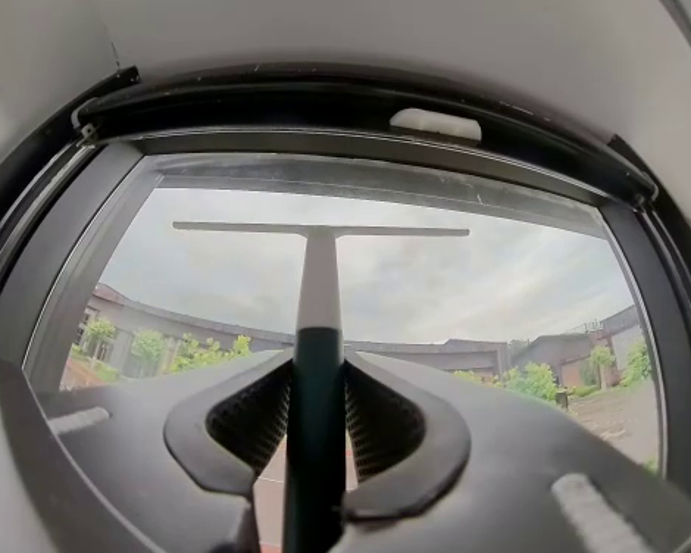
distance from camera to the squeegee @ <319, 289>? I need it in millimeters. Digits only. 113
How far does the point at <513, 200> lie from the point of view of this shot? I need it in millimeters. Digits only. 249
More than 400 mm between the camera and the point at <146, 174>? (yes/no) No.
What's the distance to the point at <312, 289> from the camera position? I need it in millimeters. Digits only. 113
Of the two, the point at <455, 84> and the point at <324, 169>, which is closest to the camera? point at <455, 84>
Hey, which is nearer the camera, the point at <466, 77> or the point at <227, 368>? point at <227, 368>
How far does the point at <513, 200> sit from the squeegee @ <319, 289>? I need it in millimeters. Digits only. 293
